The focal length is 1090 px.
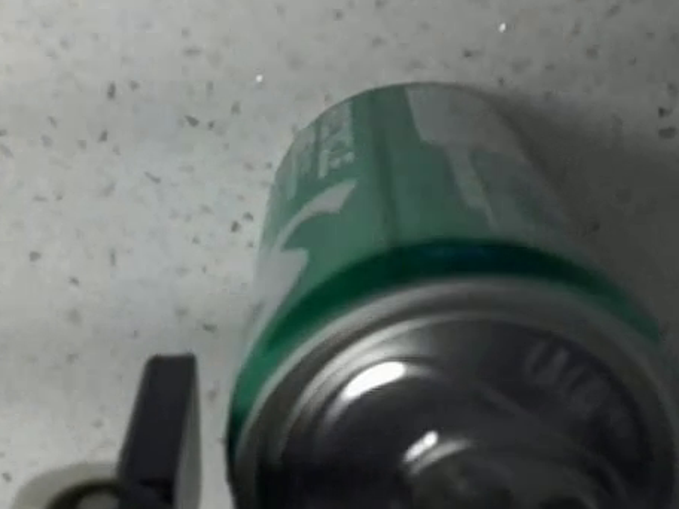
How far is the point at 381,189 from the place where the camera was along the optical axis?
6.05 inches

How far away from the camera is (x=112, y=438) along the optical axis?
0.24 meters

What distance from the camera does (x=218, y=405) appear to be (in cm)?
23.6

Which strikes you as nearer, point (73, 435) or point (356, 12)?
point (356, 12)

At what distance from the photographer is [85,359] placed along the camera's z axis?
23.1cm

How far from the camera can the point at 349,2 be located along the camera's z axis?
0.675 feet

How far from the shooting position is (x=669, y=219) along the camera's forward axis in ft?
0.73

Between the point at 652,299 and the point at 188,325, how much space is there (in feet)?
0.32

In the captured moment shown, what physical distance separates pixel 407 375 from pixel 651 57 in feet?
0.37

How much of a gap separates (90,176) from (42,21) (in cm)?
3.1

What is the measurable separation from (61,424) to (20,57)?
0.264 ft

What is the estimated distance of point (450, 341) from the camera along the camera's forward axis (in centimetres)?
12.3

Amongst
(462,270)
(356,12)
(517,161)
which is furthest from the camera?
(356,12)

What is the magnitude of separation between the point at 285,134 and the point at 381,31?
0.089 ft

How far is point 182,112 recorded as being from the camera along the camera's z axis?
21.3 centimetres

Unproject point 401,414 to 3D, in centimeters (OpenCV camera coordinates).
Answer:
(0.7, 1.8, 12.4)

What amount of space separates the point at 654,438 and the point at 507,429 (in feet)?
0.06

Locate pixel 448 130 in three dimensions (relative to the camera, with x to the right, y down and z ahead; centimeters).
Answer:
(1.8, -2.0, 17.9)

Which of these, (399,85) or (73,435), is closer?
(399,85)

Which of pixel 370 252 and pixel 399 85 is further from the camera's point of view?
pixel 399 85

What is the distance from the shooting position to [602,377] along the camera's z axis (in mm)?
124

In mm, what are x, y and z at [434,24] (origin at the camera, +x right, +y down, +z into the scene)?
(18, -43, 208)

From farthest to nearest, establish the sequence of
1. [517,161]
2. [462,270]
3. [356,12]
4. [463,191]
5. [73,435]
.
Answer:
[73,435]
[356,12]
[517,161]
[463,191]
[462,270]
